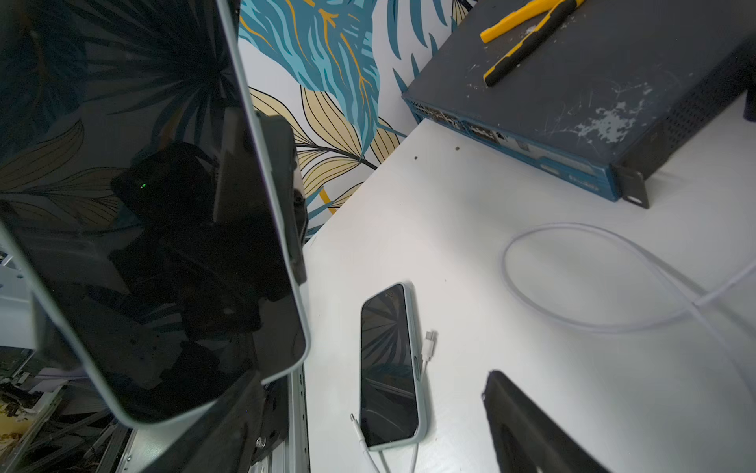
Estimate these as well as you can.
Query: Tell the distance of the fingers tips to the phone at column 392, row 396.
[A] 10 cm
[B] 35 cm
[C] 19 cm
Result: C
